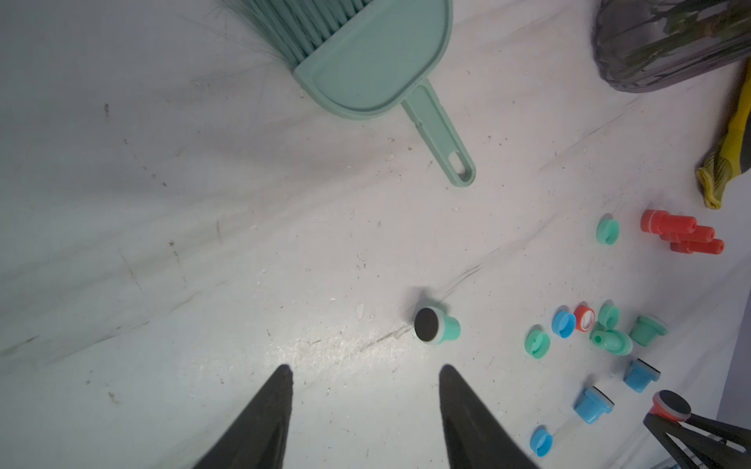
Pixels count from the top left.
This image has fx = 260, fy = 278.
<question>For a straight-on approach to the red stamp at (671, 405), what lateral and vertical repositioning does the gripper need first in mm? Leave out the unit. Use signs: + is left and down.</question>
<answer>(-319, 191)</answer>
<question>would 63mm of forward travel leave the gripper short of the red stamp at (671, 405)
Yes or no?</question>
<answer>yes</answer>
